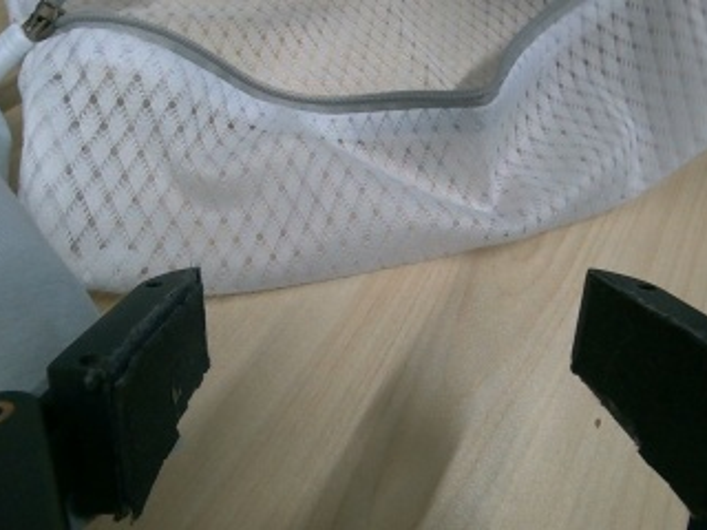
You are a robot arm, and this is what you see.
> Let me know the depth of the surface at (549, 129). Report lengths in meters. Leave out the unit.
0.160
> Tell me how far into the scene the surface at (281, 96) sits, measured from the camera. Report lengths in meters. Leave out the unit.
0.137
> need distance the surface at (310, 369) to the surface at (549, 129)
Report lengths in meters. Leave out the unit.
0.112
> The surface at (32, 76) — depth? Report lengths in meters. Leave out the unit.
0.124
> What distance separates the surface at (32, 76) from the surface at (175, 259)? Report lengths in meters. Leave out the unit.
0.063
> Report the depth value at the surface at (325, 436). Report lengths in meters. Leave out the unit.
0.118
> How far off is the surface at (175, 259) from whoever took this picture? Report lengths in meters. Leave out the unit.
0.121
